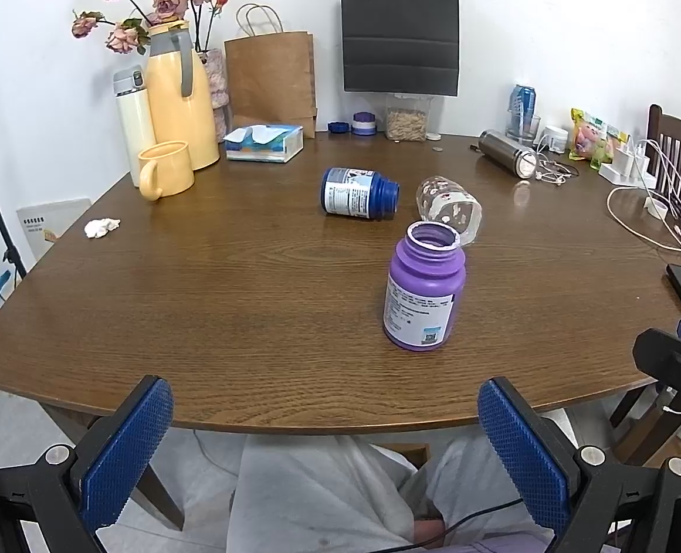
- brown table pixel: column 220, row 299
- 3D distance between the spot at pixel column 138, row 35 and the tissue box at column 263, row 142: 40.6 centimetres.
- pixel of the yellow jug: column 179, row 103
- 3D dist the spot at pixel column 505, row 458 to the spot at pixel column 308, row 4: 90.8 centimetres.
